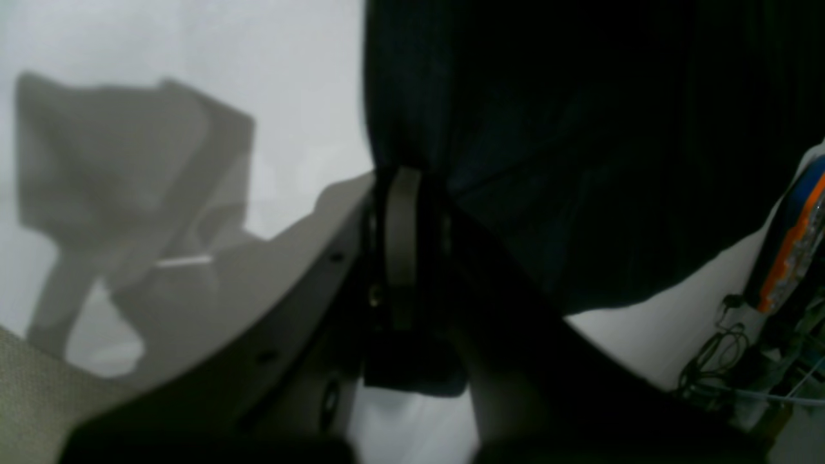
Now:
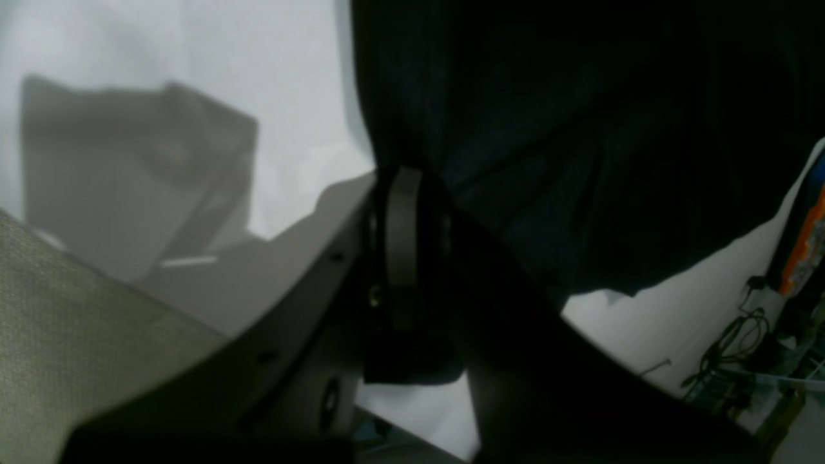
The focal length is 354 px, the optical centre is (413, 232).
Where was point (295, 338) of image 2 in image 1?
on the gripper
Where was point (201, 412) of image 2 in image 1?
on the gripper
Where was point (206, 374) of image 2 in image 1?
on the gripper
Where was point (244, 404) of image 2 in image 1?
on the gripper
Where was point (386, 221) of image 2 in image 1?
on the gripper
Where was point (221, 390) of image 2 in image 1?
on the gripper
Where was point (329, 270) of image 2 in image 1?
on the gripper
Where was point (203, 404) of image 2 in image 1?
on the gripper
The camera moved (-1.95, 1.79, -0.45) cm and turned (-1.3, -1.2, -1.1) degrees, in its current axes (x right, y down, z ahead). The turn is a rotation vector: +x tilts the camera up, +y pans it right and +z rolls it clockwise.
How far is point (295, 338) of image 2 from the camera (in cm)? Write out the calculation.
Match in image 1: it moves with the camera, so can't triangulate
Depth ~ 5.9 cm
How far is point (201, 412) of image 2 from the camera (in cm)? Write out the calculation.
Match in image 1: it moves with the camera, so can't triangulate
Depth ~ 4.5 cm
